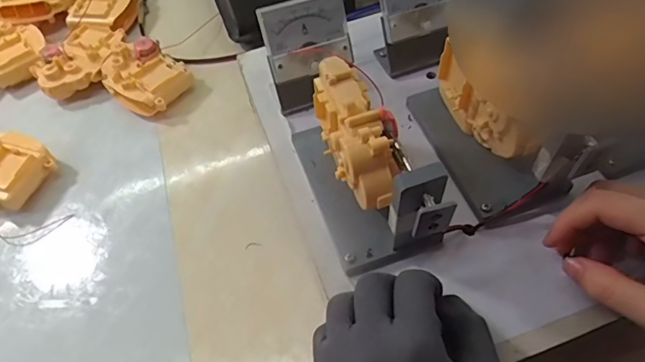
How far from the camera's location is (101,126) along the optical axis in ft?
1.57

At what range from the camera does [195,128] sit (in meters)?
0.48

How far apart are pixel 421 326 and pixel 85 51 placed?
1.486 ft

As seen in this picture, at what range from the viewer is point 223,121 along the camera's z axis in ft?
1.58

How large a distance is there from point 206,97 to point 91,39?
0.14 metres

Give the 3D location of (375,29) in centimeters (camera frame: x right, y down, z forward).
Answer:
(4.7, -13.4, 41.3)

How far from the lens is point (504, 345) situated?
270 mm

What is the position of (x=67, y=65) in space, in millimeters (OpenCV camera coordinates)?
(-265, -120, 487)

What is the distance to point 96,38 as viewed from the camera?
507mm

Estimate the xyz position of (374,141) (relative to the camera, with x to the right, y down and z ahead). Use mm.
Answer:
(29, -22, 257)

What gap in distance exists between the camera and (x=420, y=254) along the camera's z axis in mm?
305

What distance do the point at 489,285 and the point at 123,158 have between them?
35.4cm

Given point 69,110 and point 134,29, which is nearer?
point 69,110

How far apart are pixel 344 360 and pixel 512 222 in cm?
15.2

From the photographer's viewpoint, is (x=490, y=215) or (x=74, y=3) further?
(x=74, y=3)

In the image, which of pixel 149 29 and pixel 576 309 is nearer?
pixel 576 309

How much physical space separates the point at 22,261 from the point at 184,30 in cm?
30.4

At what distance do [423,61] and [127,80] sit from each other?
288mm

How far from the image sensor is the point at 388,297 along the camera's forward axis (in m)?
0.25

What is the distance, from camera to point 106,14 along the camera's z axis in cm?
53.7

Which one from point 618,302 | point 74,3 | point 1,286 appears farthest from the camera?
point 74,3

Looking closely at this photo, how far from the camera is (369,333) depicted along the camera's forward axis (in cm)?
23.7

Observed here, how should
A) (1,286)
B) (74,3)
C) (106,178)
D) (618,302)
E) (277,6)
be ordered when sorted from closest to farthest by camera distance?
(618,302) < (277,6) < (1,286) < (106,178) < (74,3)
